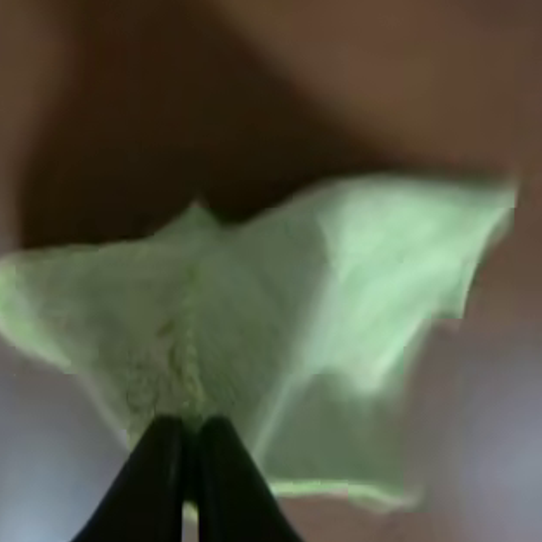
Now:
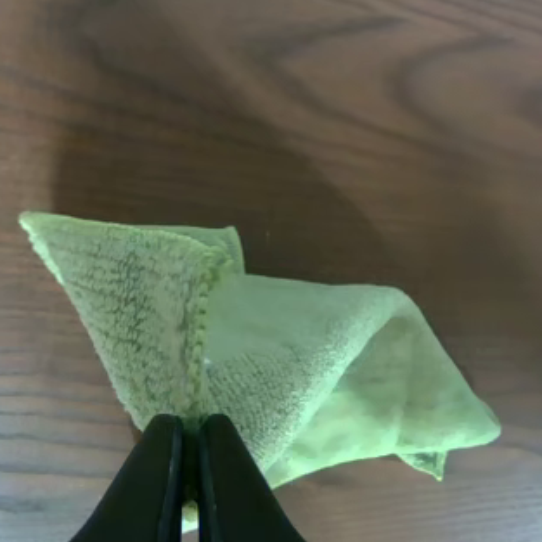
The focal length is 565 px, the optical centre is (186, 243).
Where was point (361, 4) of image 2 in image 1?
out of view
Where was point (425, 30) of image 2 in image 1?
out of view
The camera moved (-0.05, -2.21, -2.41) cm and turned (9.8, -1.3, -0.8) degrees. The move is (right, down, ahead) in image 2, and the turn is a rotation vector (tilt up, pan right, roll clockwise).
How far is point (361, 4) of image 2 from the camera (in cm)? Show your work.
Match in image 1: out of view, so can't triangulate
Depth by eye ~ 34.2 cm
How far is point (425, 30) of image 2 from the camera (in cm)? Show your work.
Match in image 1: out of view, so can't triangulate
Depth by eye ~ 35.6 cm
